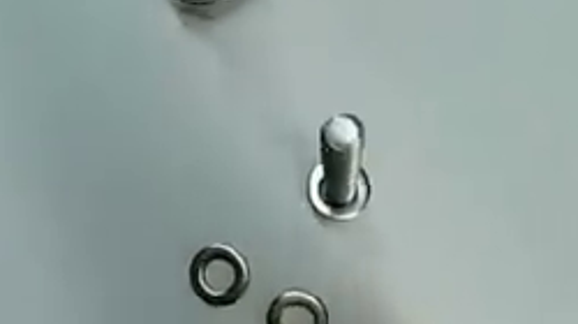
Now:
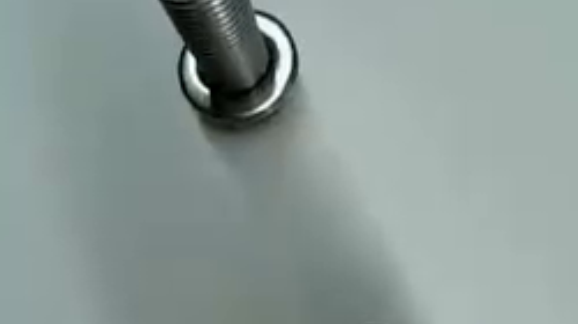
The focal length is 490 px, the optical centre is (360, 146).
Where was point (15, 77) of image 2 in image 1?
[12, 18]
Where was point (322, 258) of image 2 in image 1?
[289, 110]
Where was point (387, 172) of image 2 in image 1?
[338, 38]
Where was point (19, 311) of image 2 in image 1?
[19, 210]
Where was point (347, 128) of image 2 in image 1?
[302, 9]
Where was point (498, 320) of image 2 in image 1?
[452, 150]
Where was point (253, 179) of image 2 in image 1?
[225, 57]
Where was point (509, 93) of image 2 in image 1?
out of view
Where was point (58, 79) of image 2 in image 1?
[52, 11]
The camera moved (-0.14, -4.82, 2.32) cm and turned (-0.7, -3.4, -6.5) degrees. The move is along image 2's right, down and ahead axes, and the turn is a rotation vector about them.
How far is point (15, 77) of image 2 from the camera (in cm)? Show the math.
Same point in image 1: (12, 18)
Lens distortion: too large to triangulate
Depth ≈ 15.4 cm
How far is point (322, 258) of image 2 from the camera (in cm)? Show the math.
Same point in image 1: (289, 110)
Lens distortion: small
Corrected for the turn = (289, 110) rotated by (0.7, 3.4, 6.5) degrees = (323, 98)
Shift in y = 98 − 258 = -160 px
Pixels from centre = 98 − 146 = -48 px
Depth = (focal length × move down − pixels from centre × move ahead) / shift = (490 × (-4.82) − (-48) × 2.32) / (-160) = (-2361.8 − (-111.36)) / (-160) = -2250.44 / (-160) = 14.1 cm
